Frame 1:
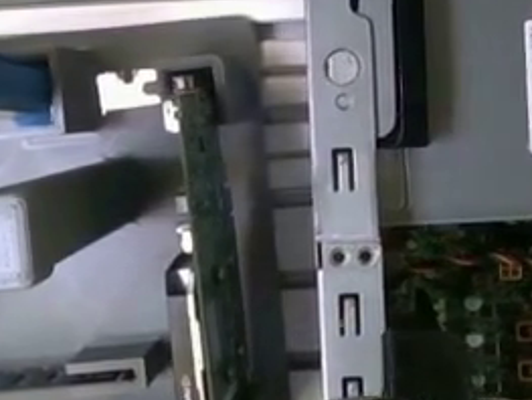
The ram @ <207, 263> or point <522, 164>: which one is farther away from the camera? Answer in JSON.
{"answer": "ram @ <207, 263>"}
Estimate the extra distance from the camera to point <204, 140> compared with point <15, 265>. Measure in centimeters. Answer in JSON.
{"answer_cm": 7.5}
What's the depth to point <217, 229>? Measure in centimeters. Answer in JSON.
{"answer_cm": 33.7}
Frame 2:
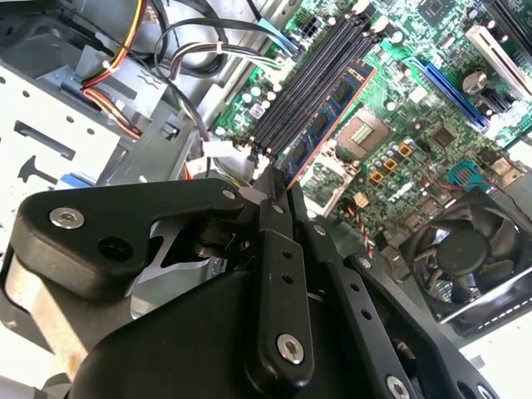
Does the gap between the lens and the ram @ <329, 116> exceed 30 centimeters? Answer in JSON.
{"answer": false}
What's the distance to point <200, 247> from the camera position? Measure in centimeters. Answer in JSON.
{"answer_cm": 10.8}
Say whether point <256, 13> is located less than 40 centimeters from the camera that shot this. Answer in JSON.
{"answer": true}
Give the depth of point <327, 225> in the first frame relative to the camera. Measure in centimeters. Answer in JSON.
{"answer_cm": 21.0}
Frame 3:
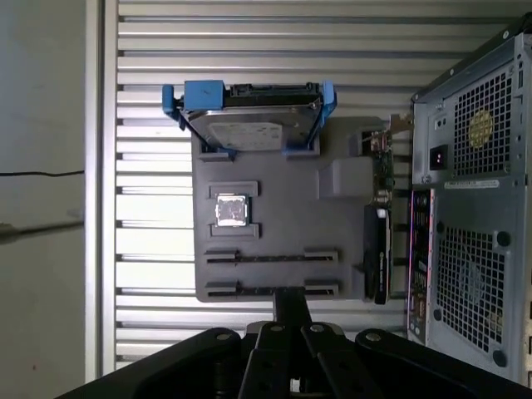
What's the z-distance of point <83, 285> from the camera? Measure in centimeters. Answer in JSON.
{"answer_cm": 119.2}
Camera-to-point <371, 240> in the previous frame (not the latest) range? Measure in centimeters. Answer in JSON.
{"answer_cm": 39.2}
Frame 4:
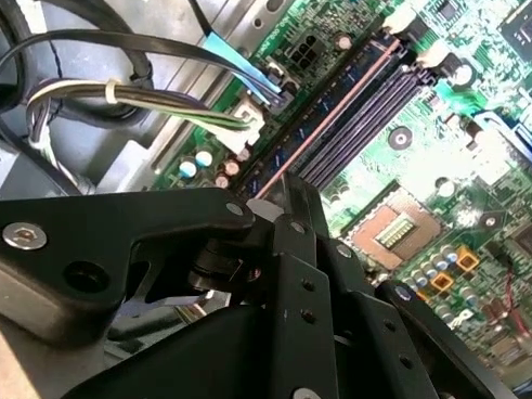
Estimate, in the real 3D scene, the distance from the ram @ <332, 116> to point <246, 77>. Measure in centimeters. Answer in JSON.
{"answer_cm": 3.6}
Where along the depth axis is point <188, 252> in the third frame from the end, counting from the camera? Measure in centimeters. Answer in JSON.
{"answer_cm": 10.7}
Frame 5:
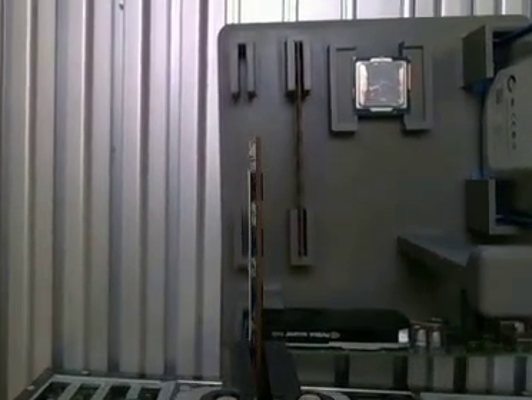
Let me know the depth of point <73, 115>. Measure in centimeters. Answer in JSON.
{"answer_cm": 37.7}
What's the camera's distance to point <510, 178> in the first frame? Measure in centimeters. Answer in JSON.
{"answer_cm": 21.8}
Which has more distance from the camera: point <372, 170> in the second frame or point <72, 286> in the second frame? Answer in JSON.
{"answer": "point <372, 170> in the second frame"}
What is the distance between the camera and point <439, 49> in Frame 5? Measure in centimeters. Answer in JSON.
{"answer_cm": 37.6}
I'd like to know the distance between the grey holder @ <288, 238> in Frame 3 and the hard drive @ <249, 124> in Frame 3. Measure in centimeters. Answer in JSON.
{"answer_cm": 15.7}
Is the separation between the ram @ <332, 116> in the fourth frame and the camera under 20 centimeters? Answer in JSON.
{"answer": true}
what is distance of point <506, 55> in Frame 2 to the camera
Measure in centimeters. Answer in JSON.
{"answer_cm": 26.6}
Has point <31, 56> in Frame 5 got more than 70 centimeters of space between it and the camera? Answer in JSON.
{"answer": false}
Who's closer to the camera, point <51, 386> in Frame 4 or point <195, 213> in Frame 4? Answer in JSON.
{"answer": "point <51, 386> in Frame 4"}
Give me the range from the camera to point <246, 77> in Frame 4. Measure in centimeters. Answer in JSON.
{"answer_cm": 16.6}
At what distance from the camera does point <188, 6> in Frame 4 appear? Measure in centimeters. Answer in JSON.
{"answer_cm": 19.6}
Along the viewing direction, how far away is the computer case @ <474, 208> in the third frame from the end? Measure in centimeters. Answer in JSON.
{"answer_cm": 25.4}
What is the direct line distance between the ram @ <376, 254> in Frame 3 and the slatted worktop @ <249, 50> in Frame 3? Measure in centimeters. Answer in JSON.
{"answer_cm": 26.4}
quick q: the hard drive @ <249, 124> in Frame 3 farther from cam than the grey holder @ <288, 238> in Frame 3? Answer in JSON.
{"answer": false}
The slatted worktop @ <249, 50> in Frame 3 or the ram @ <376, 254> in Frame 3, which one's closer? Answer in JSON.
{"answer": "ram"}
